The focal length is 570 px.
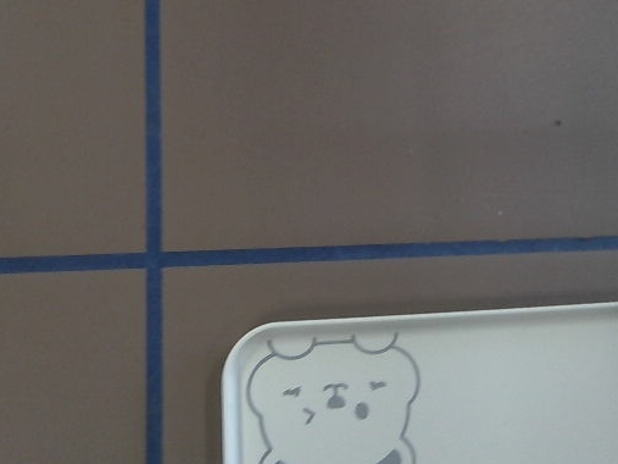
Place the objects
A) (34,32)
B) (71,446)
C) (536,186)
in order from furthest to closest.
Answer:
(536,186) > (34,32) > (71,446)

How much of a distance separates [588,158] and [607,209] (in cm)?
4.0

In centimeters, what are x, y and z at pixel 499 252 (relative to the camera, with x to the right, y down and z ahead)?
(13.2, 1.4, 39.6)

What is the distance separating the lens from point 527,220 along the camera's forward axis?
40.2cm

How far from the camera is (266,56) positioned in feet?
1.269

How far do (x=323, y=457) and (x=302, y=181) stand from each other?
0.179 meters

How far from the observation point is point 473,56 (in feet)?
1.347

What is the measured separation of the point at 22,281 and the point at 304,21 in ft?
0.821

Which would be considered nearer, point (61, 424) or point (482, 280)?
point (61, 424)

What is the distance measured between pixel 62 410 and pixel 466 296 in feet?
0.883

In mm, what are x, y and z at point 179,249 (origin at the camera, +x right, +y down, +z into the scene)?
(-83, 11, 362)

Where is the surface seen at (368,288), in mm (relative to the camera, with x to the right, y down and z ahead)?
(40, 38, 378)

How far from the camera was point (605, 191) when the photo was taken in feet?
1.358

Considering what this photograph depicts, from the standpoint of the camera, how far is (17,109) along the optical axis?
0.358m

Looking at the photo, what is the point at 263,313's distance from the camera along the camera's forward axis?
1.199 ft

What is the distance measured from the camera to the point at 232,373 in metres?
0.350

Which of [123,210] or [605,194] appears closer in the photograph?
[123,210]

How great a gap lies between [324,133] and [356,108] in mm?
29

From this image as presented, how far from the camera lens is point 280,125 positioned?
383 mm

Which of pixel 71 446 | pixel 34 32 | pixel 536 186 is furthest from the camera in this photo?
pixel 536 186

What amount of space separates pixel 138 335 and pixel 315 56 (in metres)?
0.219

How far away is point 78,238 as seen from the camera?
0.354 meters
